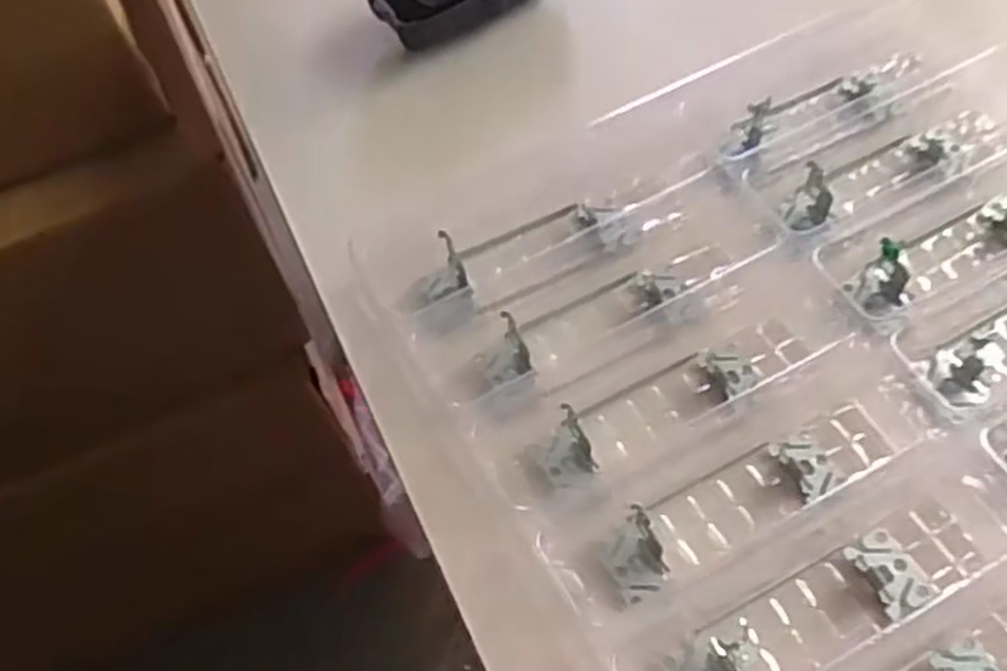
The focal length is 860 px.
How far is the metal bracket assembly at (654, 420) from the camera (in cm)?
35.9
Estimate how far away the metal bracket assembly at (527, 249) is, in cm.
39.4
